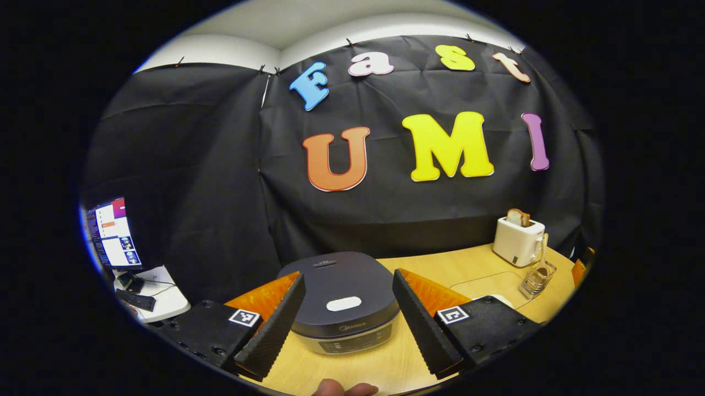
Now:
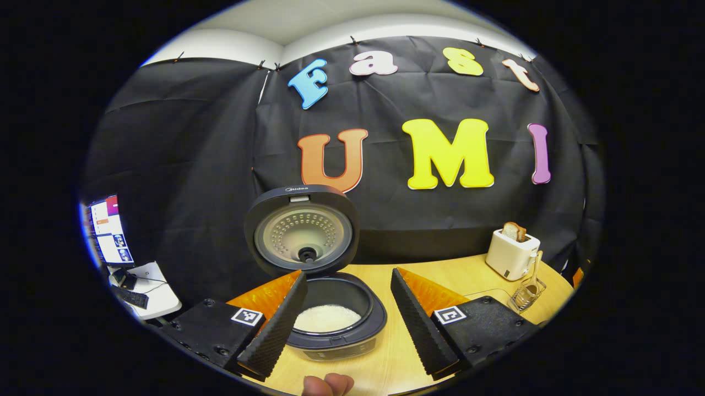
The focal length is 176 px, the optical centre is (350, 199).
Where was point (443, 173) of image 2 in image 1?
[444, 164]
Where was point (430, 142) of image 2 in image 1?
[430, 136]
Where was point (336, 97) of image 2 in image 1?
[337, 98]
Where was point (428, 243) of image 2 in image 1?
[435, 234]
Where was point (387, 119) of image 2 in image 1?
[387, 116]
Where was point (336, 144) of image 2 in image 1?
[340, 142]
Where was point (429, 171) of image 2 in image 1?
[431, 163]
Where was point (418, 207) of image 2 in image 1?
[422, 199]
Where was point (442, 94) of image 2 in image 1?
[437, 90]
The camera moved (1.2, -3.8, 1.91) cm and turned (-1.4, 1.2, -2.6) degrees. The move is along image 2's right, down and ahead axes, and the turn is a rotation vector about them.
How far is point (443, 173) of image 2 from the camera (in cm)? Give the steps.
Match in image 1: (444, 164)
Lens distortion: too large to triangulate
Depth ≈ 54.4 cm
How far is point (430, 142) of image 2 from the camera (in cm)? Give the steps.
Match in image 1: (430, 136)
Lens distortion: too large to triangulate
Depth ≈ 53.6 cm
